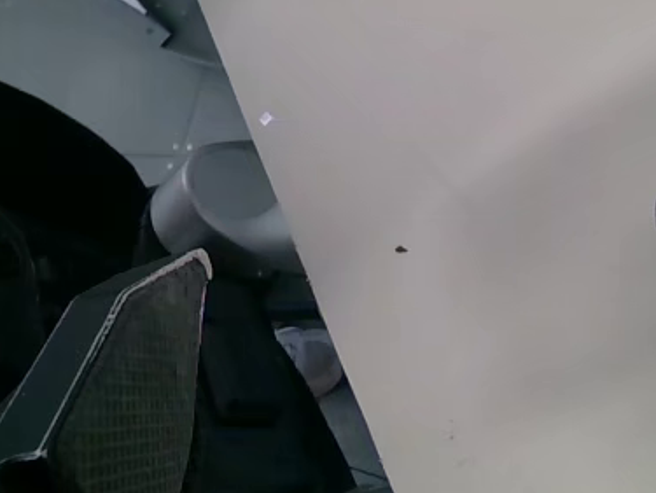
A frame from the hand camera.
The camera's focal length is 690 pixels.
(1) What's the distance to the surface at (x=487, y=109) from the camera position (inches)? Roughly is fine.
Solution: Seen from the camera, the surface at (x=487, y=109) lies at a depth of 8 inches.
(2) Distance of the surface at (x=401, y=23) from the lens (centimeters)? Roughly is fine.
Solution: The surface at (x=401, y=23) is at a depth of 24 centimeters.
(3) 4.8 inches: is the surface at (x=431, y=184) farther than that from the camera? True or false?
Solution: True
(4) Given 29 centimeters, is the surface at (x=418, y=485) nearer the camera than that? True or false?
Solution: True
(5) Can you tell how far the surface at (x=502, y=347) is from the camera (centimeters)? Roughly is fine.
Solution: From where the picture was taken, the surface at (x=502, y=347) is about 18 centimeters away.
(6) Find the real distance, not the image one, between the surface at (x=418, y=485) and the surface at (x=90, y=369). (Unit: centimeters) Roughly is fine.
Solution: The estimated distance from the surface at (x=90, y=369) to the surface at (x=418, y=485) is 14 centimeters.
